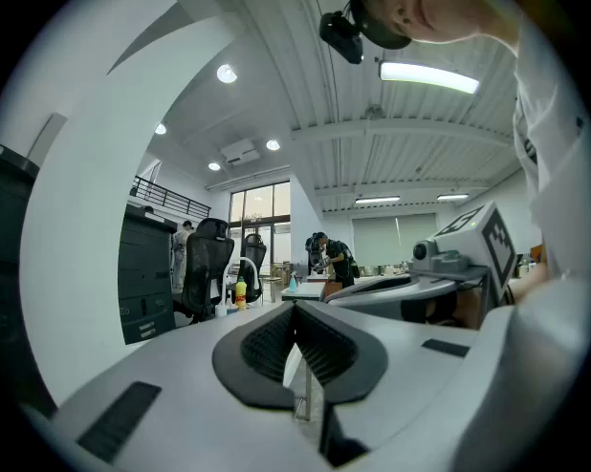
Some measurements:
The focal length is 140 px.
The distance between the lens and the surface at column 256, row 220 is 5.78 m.
Given the surface at column 383, row 257 and the surface at column 315, row 179, the farther one from the lens is the surface at column 383, row 257.
The camera sees the surface at column 267, row 160 at a depth of 4.98 m.
The depth of the surface at column 247, row 174 is 5.24 m.
The real-world distance between the surface at column 256, row 220 and the surface at column 247, row 174 is approximately 1.89 m.
The distance from the surface at column 383, row 257 to the surface at column 374, row 231 is 0.98 m.
Measured from the camera, the farther of the surface at column 229, row 202 and the surface at column 374, row 231 is the surface at column 229, row 202.
